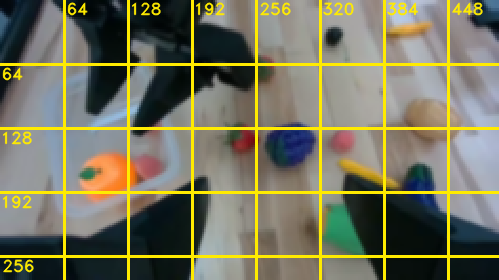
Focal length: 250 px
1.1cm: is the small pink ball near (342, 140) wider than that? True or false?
True.
